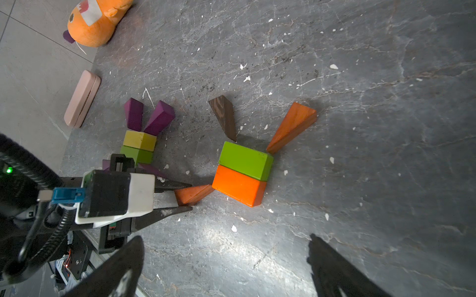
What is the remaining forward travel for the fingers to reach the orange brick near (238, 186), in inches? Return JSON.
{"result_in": 3.8}
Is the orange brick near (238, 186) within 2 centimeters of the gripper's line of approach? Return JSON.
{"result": false}
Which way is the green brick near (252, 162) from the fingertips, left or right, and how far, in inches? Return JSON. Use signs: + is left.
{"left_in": -1.0}
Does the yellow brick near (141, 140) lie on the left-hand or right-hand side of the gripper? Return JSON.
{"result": "left"}
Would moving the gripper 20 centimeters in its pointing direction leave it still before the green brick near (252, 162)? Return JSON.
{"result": false}
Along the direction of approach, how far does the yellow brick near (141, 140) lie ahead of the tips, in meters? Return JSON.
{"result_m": 0.213}
